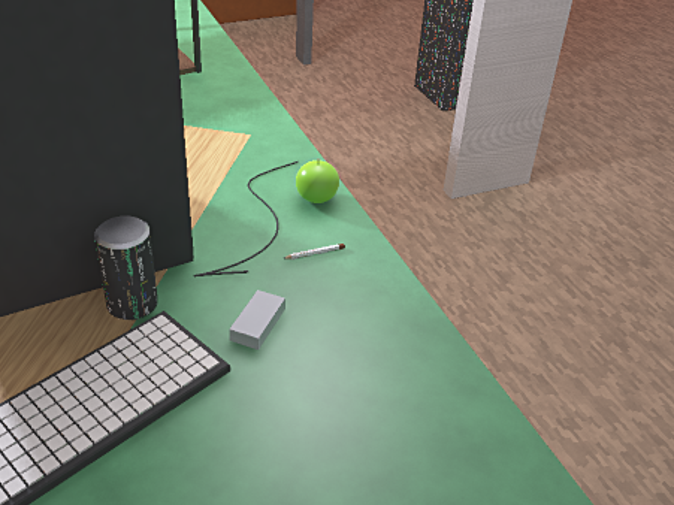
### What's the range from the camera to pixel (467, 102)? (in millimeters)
From where the picture was taken, pixel (467, 102) is about 2384 millimeters away.

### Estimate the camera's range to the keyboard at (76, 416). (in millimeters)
Relative to the camera, the keyboard at (76, 416) sits at a depth of 812 millimeters.

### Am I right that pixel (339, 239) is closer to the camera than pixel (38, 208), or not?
no

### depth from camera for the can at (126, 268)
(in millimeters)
The depth of the can at (126, 268) is 901 millimeters.

